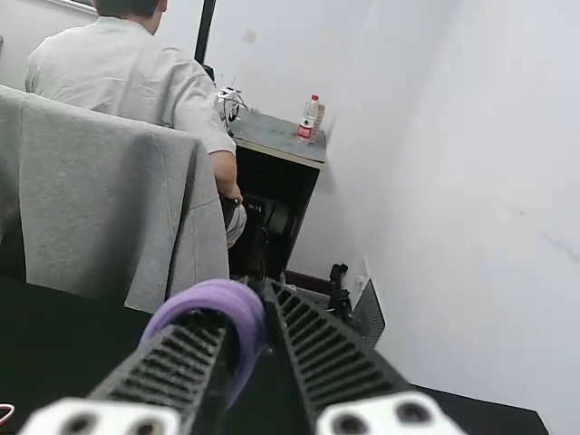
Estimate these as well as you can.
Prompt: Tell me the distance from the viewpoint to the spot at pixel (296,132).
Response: The spot at pixel (296,132) sits about 1938 mm away.

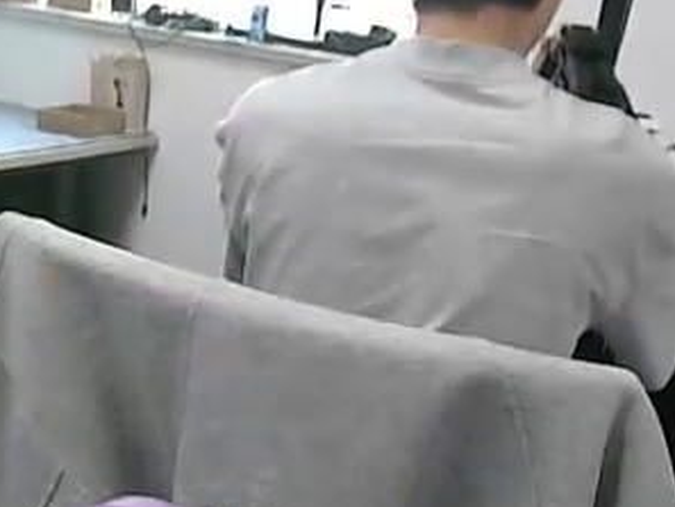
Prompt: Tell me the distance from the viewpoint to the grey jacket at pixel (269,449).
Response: The grey jacket at pixel (269,449) sits about 645 mm away.

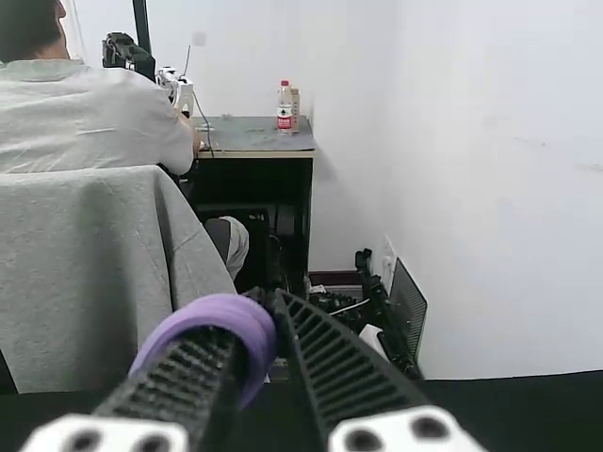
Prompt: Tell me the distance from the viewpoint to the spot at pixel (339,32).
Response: The spot at pixel (339,32) sits about 1618 mm away.

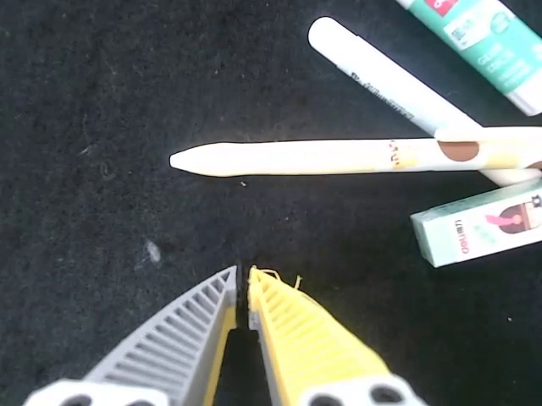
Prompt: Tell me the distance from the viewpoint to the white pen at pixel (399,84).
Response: The white pen at pixel (399,84) sits about 142 mm away.

